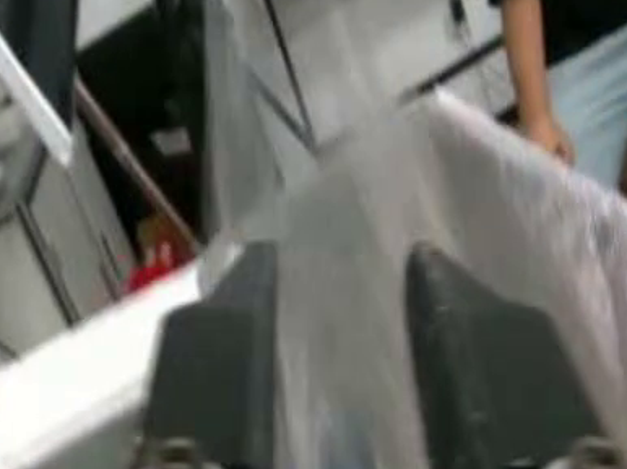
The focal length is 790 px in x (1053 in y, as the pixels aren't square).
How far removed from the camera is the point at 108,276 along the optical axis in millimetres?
2269

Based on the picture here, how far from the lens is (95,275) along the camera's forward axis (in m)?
2.159

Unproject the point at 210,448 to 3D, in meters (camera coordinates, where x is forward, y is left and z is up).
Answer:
(0.088, 0.012, -0.018)

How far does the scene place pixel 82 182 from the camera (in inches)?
90.28

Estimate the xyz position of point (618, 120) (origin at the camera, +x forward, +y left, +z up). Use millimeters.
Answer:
(1491, -560, 156)

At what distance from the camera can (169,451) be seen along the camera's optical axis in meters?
0.085

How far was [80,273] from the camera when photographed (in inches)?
79.70

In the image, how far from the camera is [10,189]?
1690mm

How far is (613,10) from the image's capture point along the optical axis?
5.072 feet

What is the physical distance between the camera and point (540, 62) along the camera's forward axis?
1.508 metres

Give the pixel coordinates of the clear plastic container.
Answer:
[340,400]
